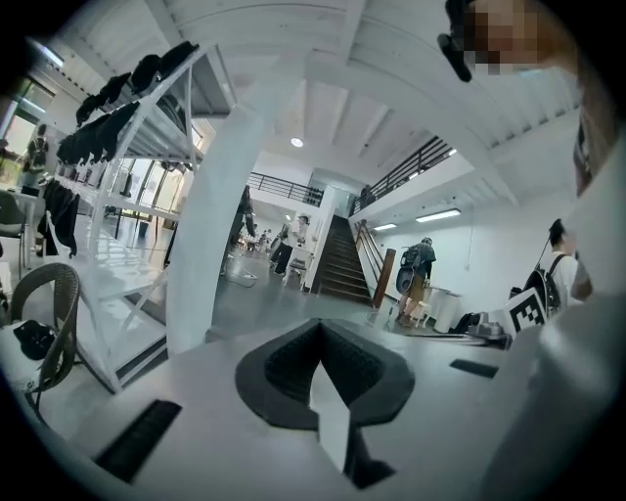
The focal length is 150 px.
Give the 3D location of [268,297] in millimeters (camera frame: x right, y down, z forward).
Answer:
(-640, 649, 1887)

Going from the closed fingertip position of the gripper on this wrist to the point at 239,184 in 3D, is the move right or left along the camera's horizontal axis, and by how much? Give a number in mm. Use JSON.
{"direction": "left", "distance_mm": 478}

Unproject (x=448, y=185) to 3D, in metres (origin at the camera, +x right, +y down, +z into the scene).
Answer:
(2.119, -1.034, 1.779)

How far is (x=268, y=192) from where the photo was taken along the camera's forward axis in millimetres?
6376

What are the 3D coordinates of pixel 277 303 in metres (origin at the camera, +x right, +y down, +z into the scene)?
(-0.493, 0.689, 1.788)

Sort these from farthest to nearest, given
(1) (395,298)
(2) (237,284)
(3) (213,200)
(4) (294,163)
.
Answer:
(4) (294,163), (1) (395,298), (2) (237,284), (3) (213,200)

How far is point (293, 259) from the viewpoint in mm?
3007

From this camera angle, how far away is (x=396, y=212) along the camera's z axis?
390.8 cm

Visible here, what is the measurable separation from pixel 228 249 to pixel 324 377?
77.85 inches

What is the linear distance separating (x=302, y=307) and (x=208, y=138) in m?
7.83

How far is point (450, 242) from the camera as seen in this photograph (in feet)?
8.70

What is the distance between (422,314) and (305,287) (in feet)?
7.94

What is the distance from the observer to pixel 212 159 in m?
0.64

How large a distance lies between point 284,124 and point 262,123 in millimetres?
6255

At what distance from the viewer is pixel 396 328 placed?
6.317 feet

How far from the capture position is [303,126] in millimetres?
5130

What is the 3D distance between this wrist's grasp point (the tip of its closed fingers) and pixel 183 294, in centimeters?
93.3

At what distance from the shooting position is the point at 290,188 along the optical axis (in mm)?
6551

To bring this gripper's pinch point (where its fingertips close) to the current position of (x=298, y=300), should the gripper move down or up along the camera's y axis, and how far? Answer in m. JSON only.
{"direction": "down", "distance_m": 0.706}

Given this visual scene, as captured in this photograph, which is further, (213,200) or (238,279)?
(238,279)

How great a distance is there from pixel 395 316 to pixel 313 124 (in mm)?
7179

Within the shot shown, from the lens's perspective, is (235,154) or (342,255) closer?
(235,154)

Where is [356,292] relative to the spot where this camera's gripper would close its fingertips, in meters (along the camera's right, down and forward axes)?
(0.897, 0.891, 3.057)

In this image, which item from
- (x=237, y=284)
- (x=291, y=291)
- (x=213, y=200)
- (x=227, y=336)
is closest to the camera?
(x=213, y=200)

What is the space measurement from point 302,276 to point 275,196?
478.0cm

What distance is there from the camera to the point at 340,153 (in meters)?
6.41
